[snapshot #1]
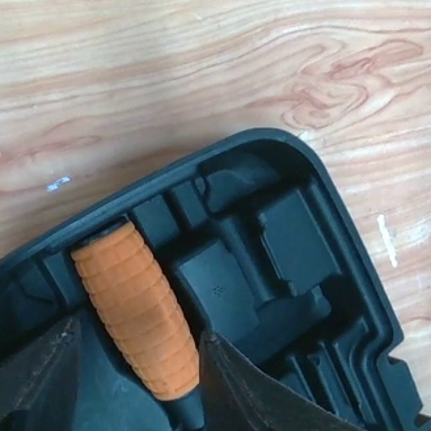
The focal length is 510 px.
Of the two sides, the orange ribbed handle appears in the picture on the left.
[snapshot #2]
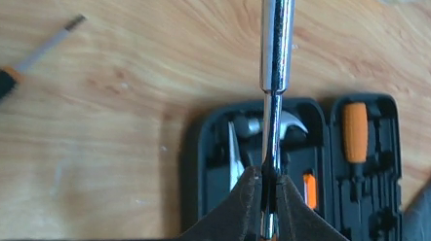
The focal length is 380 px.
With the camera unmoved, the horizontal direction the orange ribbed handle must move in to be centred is left.
